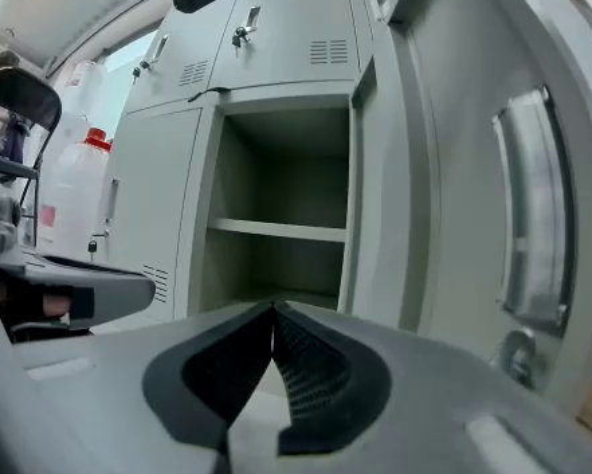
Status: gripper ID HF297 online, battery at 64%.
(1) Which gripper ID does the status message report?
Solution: The status message reports gripper ID HF297.
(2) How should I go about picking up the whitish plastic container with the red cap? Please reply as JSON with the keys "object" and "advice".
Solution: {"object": "whitish plastic container with red cap", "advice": "Check that the cap is tight, keep it upright, and support its body in case it is heavy."}
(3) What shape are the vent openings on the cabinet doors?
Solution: Thin horizontal slots
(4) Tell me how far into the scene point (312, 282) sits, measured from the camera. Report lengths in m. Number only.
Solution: 0.666
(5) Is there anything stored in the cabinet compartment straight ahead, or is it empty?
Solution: The compartment straight ahead looks empty.
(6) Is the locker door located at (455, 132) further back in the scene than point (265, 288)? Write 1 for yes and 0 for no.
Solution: 0
